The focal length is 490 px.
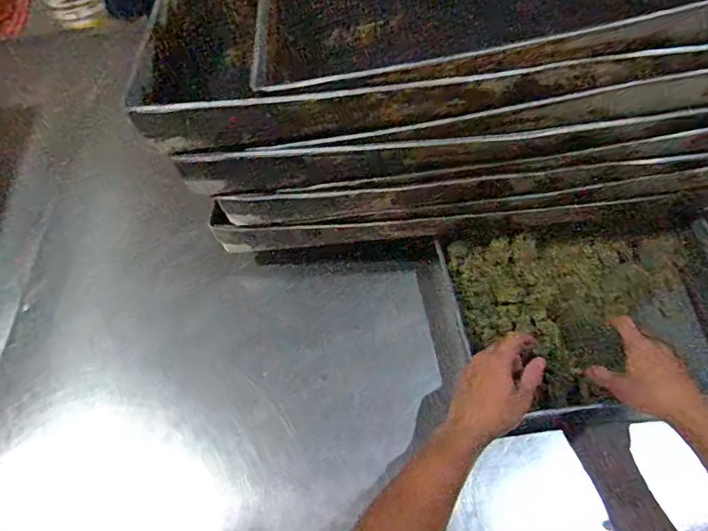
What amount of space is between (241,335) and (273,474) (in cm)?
21.5

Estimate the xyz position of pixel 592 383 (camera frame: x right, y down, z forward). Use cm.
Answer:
(30.5, 15.1, 62.0)

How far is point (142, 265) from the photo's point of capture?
0.852 metres

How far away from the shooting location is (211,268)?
841mm

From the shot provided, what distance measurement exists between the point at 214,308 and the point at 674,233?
0.705 metres

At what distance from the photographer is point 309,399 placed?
2.220 ft

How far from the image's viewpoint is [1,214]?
0.920 m

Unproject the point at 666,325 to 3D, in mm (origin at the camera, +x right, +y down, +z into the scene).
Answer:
(434, 83, 670)

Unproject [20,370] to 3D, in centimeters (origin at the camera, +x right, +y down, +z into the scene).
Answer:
(-50.6, 16.0, 76.6)

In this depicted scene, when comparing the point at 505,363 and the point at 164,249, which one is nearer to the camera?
the point at 505,363

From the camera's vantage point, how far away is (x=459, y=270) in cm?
72.0

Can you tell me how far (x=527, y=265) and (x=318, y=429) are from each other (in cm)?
38.2

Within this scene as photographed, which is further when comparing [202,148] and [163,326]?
[163,326]

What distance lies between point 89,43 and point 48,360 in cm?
120.3

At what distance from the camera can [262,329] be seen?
2.507 feet

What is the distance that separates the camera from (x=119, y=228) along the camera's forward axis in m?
0.895

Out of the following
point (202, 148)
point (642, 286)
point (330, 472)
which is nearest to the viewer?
point (202, 148)

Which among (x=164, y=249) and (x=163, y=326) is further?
(x=164, y=249)

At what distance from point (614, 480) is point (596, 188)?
38.3 cm

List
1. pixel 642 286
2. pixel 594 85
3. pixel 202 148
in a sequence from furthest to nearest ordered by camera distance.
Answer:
pixel 642 286
pixel 202 148
pixel 594 85

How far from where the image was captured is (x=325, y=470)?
0.633 metres

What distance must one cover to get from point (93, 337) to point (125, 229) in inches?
8.57

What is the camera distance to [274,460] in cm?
64.2
